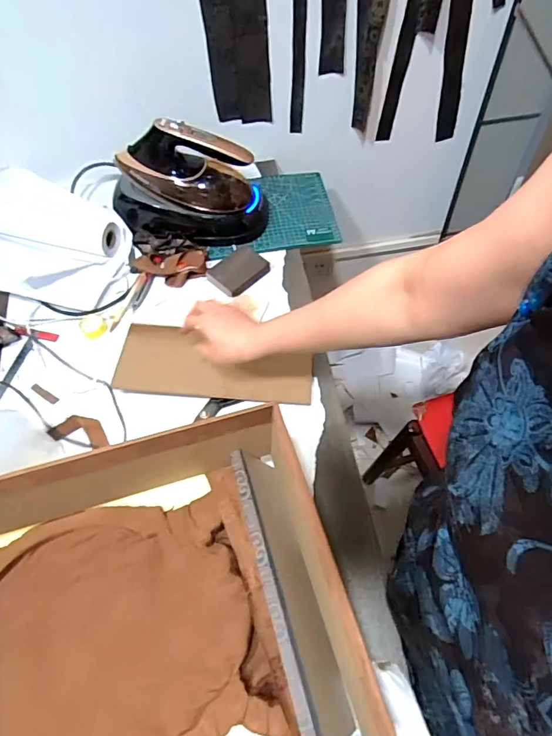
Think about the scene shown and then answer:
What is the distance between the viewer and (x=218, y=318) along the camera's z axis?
2.093ft

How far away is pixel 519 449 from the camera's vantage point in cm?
23.2

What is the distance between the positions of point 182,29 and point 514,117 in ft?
2.38

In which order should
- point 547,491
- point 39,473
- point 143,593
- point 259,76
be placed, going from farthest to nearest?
point 259,76 > point 143,593 > point 39,473 > point 547,491

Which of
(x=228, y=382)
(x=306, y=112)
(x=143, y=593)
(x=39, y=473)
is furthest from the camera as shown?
(x=306, y=112)

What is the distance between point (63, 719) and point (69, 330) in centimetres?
57.2

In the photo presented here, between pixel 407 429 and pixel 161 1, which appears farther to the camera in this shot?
pixel 407 429

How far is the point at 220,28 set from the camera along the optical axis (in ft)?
2.66

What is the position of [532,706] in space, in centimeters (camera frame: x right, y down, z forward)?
(11.9, 15.7, 21.9)

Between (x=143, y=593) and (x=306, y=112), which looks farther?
(x=306, y=112)

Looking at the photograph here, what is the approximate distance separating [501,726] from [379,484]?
1.14m

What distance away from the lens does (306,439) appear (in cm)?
71.8

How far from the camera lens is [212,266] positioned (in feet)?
2.96

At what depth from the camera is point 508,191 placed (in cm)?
118.1

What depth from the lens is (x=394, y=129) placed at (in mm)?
1078

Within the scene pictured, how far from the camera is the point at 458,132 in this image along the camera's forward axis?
3.666 ft

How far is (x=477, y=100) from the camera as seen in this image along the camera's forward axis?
3.477ft

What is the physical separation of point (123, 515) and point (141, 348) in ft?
0.98

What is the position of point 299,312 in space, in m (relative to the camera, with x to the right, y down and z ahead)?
(0.028, -0.067, 0.564)

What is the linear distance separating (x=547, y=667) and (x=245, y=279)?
2.443 feet

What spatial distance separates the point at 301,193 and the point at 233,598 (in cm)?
79.1

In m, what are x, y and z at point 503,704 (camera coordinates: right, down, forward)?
(0.121, 0.179, 0.250)

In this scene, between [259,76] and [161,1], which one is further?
[259,76]
